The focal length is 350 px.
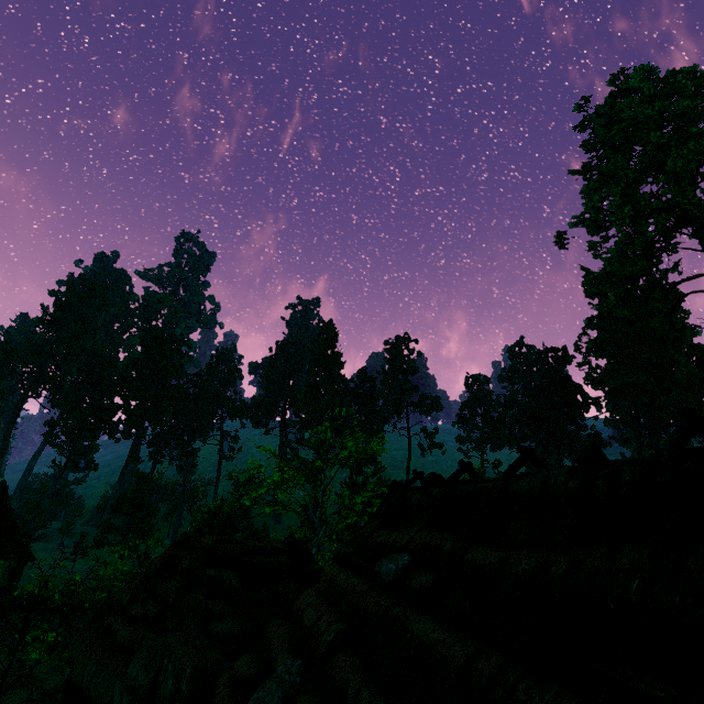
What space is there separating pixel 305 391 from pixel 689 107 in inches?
2022

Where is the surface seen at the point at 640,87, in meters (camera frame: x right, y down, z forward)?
(29.07, -26.63, 35.44)

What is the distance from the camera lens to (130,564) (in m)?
38.6

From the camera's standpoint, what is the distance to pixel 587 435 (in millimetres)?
38844

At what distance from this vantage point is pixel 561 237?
39938mm

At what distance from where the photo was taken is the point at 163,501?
5788 cm

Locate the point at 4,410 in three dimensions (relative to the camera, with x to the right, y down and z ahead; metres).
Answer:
(-70.12, 11.89, 71.12)

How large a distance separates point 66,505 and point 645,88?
87140 mm

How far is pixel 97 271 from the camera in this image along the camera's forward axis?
72688 millimetres

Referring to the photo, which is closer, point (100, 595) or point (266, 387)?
point (100, 595)

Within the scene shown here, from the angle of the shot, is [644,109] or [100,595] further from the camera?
[644,109]

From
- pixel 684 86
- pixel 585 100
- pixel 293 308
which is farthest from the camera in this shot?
pixel 293 308

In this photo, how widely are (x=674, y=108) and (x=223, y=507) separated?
185 feet

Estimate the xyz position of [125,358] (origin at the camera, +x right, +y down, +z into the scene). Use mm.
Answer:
(-45154, 1208, 70312)

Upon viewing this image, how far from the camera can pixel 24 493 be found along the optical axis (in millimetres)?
61750

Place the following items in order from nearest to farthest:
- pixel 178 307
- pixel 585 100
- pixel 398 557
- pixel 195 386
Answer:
1. pixel 398 557
2. pixel 585 100
3. pixel 195 386
4. pixel 178 307

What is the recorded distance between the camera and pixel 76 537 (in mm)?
46844

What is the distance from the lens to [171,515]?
51.8m

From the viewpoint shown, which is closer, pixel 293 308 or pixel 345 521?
pixel 345 521

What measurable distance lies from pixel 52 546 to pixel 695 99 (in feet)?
263

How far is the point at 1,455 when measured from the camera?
144 ft

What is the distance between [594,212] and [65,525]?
73264mm

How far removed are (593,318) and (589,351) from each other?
5665 mm
